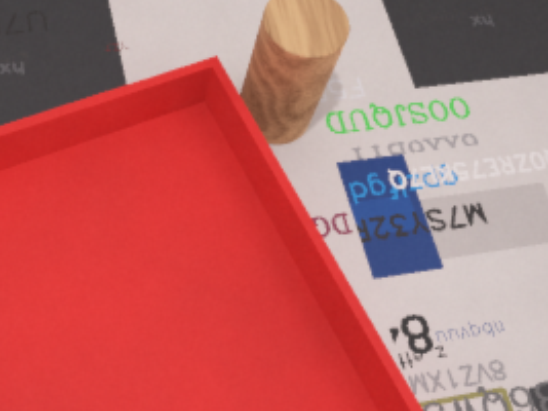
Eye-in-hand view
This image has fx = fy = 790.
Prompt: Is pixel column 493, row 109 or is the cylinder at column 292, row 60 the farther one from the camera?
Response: The more distant is pixel column 493, row 109.

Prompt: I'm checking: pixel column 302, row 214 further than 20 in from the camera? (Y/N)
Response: N

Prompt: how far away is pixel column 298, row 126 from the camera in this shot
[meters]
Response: It's roughly 0.301 m from the lens.

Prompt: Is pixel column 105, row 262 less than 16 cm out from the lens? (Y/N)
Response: N

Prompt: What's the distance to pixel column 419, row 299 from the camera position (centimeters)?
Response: Around 28.9 cm.

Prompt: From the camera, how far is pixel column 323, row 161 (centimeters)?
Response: Depth: 30.9 cm.

